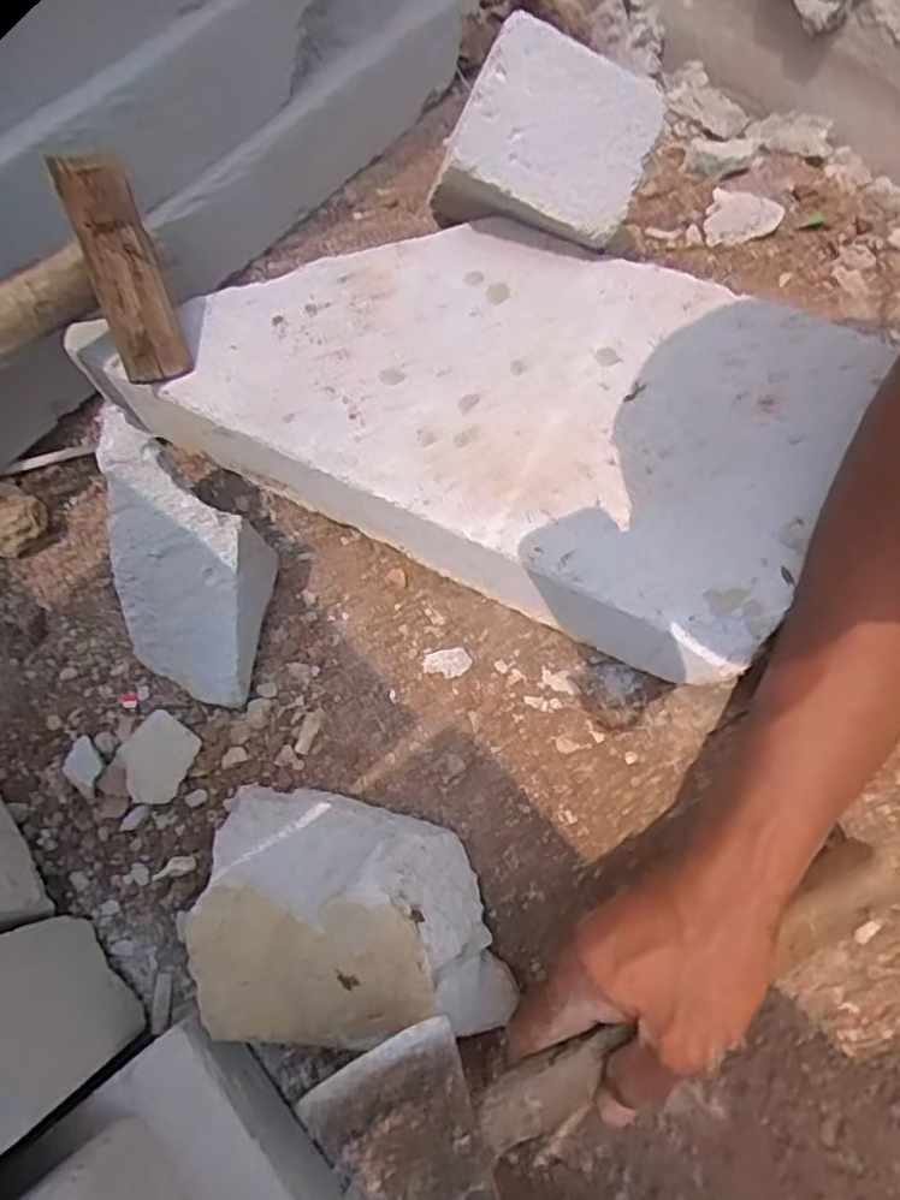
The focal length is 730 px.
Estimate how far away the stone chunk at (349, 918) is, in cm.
38.2
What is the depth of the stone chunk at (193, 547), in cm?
41.4
